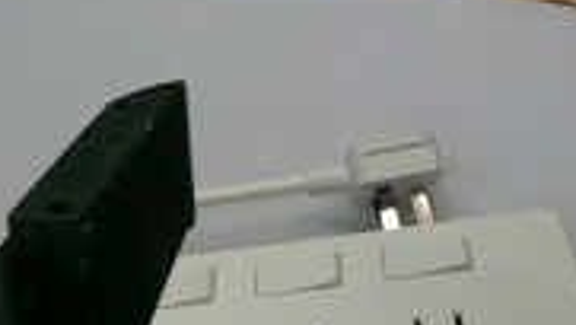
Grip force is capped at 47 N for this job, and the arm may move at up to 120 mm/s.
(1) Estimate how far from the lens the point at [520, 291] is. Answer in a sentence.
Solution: The point at [520, 291] sits 22.2 cm from the camera.
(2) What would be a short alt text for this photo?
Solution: White plug near a switched power strip
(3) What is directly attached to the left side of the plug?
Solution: A white cord
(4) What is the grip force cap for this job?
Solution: 47 N
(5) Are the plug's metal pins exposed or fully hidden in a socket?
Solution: Exposed
